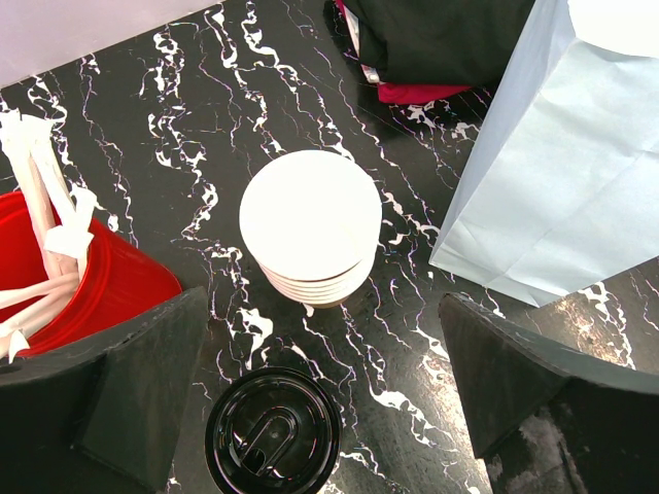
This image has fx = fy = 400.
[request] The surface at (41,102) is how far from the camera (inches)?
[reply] 18.9 in.
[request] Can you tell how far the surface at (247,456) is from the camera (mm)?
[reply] 270 mm.
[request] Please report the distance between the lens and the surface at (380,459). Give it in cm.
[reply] 34.0 cm.
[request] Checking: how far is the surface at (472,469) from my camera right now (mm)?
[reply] 335 mm.
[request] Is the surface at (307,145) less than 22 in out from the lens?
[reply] Yes.
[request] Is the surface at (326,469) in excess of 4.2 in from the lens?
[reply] Yes.
